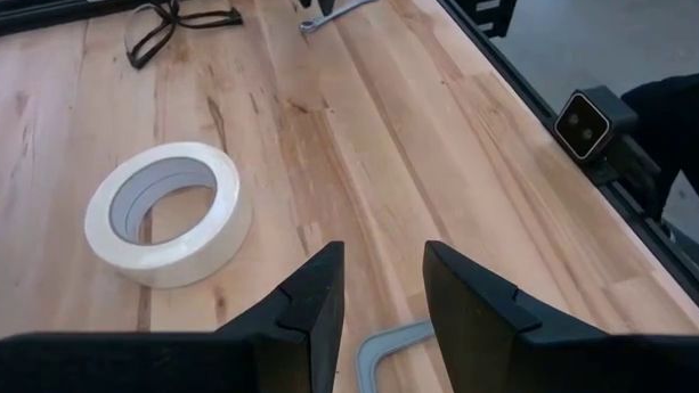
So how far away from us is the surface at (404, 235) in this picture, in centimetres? 28.7 centimetres, roughly.
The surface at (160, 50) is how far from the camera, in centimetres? That's 45.2 centimetres.
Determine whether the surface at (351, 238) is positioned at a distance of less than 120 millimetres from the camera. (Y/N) N.
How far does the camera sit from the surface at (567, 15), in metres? Around 1.709 metres.
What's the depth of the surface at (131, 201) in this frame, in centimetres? About 29.6 centimetres from the camera.
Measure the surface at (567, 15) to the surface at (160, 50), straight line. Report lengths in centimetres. Best guess: 190.2 centimetres.
